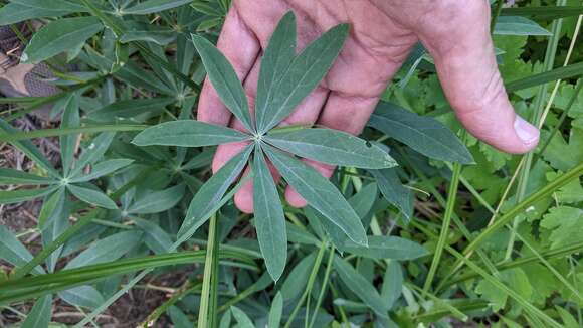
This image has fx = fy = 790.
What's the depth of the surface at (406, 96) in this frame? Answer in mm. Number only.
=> 564
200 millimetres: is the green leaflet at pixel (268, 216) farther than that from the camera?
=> Yes
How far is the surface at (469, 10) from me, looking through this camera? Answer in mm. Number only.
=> 401
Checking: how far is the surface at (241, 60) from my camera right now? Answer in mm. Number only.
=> 483
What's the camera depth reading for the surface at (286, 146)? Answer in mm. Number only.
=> 431
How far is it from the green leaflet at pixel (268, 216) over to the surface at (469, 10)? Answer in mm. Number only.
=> 150
